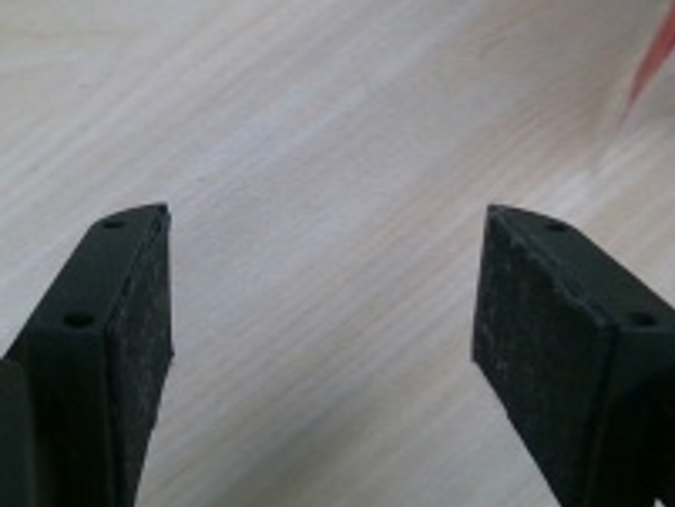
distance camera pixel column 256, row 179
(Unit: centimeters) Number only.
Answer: 15.4
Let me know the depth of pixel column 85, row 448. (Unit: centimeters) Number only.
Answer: 7.7
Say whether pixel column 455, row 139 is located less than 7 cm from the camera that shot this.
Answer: Nope
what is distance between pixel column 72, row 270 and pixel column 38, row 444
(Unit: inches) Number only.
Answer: 1.0
